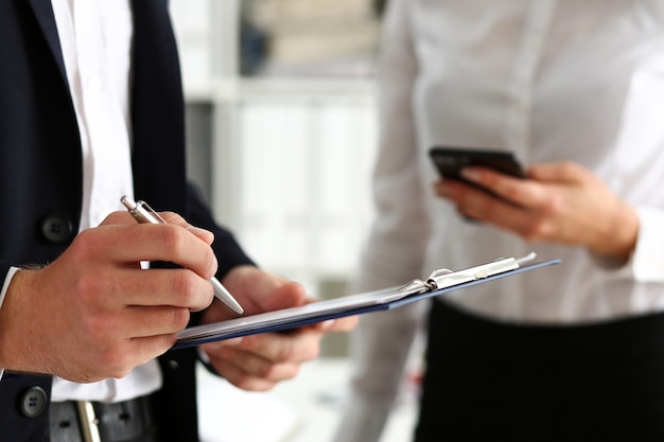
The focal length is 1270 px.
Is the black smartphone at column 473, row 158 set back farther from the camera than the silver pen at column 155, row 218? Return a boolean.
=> True
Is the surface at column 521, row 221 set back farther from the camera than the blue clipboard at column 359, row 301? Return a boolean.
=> True
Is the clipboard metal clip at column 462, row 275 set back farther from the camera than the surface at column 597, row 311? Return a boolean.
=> False
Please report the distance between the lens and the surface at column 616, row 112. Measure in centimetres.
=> Around 153.8 cm.
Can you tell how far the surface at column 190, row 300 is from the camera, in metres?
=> It's about 0.839 m away.
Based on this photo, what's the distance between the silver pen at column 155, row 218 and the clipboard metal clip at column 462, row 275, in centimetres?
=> I get 22.0 cm.
